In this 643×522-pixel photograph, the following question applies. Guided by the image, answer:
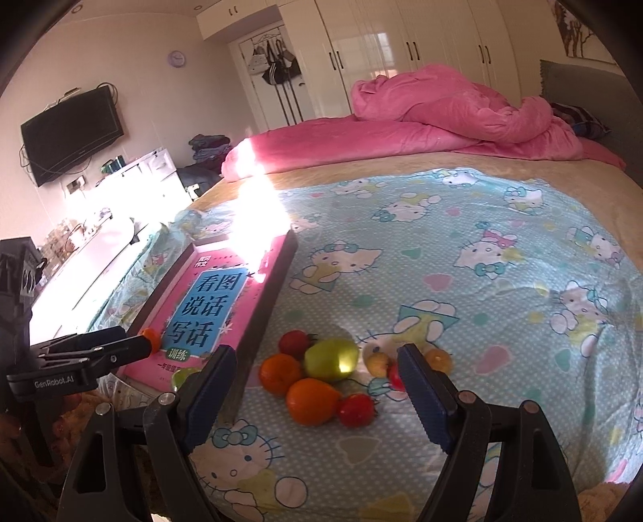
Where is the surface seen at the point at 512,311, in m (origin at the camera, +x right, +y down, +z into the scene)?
(0.201, 0.032, 0.196)

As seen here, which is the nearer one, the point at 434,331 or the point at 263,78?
the point at 434,331

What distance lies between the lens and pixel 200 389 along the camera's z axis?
7.8cm

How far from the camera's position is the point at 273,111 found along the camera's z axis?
9.089 ft

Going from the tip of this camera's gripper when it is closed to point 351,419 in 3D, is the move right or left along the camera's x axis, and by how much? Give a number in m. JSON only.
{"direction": "right", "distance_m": 0.024}

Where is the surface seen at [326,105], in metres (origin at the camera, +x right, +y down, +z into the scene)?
(0.082, -1.881, 2.156)

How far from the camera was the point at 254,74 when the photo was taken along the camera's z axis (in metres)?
2.353

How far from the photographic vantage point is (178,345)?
0.928ft

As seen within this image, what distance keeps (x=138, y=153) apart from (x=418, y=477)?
2.209 m

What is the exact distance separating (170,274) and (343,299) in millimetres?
314

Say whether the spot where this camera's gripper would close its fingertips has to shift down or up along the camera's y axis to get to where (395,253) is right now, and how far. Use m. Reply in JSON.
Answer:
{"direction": "up", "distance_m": 0.073}

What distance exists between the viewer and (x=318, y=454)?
0.530ft

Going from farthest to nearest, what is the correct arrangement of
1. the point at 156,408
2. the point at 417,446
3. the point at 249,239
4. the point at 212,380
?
the point at 249,239, the point at 417,446, the point at 212,380, the point at 156,408

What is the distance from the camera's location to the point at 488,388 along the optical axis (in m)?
0.154

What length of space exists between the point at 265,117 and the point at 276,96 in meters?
0.362

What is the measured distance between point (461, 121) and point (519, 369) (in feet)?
2.041

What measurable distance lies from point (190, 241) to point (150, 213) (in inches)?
43.78

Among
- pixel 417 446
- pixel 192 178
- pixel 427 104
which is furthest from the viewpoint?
pixel 192 178

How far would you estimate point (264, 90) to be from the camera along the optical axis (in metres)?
2.538

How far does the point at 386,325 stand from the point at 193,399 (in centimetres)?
20.5

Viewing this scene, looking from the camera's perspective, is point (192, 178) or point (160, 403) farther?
point (192, 178)

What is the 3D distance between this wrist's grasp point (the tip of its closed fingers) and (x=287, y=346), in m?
0.113

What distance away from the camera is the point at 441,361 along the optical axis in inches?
7.02

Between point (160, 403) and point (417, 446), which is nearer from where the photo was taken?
point (160, 403)

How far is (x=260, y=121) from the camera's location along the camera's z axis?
2.888 m

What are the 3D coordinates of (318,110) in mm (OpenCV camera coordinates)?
(-4, -1857, 2225)

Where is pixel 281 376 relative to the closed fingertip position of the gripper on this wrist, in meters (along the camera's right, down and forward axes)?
(-0.033, 0.046, 0.073)
